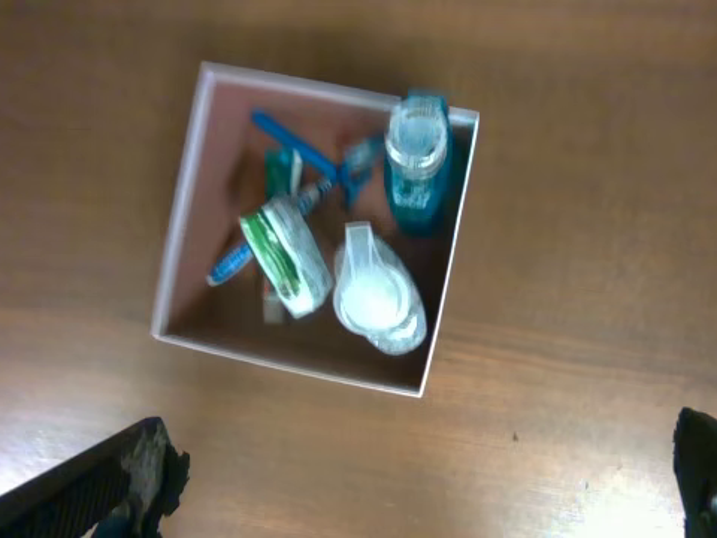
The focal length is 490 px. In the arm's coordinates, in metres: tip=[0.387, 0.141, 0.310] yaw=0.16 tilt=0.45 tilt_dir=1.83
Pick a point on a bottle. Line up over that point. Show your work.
Bottle: at (380, 308)
Spot straight below the gripper: (421, 328)
Gap right in the image ≈ -0.022 m
Gap up in the image ≈ 0.016 m
Image right, in the arm's axes = (cos(yaw), sin(yaw)) = (cos(0.16), sin(0.16)) = (0.987, 0.159)
Image up, in the arm's axes = (-sin(yaw), cos(yaw)) = (-0.159, 0.987)
Move = gap right * image right + gap up * image up = -0.022 * (0.987, 0.159) + 0.016 * (-0.159, 0.987) = (-0.024, 0.012) m
Goal = tip + move = (0.387, 0.141) + (-0.024, 0.012) = (0.363, 0.153) m
Distance to move = sqrt((-0.024)^2 + 0.012^2) = 0.027 m
Lined up to begin with (within 0.02 m)? 0.027 >= 0.02, so no
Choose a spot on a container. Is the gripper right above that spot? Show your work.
Container: at (206, 319)
Spot straight below the gripper: (421, 328)
Gap right in the image ≈ -0.183 m
Gap up in the image ≈ -0.003 m
Image right, in the arm's axes = (cos(yaw), sin(yaw)) = (cos(0.16), sin(0.16)) = (0.987, 0.159)
Image up, in the arm's axes = (-sin(yaw), cos(yaw)) = (-0.159, 0.987)
Move = gap right * image right + gap up * image up = -0.183 * (0.987, 0.159) + (-0.003) * (-0.159, 0.987) = (-0.180, -0.032) m
Goal = tip + move = (0.387, 0.141) + (-0.180, -0.032) = (0.207, 0.109) m
Distance to move = sqrt((-0.180)^2 + (-0.032)^2) = 0.183 m
Lined up (within 0.02 m)? 0.183 >= 0.02, so no
